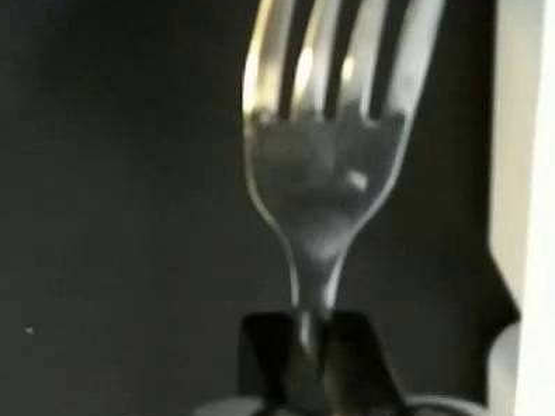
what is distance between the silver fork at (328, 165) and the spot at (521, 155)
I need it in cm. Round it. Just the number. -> 5
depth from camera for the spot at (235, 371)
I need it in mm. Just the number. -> 238
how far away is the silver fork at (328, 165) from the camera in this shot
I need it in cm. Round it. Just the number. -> 16
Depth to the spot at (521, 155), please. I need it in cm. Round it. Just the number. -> 19
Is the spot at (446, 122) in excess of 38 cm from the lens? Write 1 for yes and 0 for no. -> 0
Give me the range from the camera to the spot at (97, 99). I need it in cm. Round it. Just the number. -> 19
